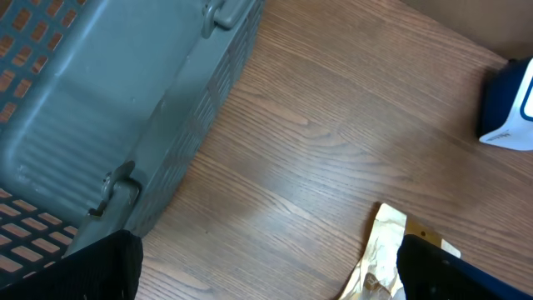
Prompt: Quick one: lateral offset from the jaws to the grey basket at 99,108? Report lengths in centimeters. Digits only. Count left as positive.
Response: 24.6

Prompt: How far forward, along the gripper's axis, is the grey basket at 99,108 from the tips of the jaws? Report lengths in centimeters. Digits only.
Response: 30.8

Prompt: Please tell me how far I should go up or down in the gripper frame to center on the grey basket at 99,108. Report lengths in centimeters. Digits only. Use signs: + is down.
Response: 4.5

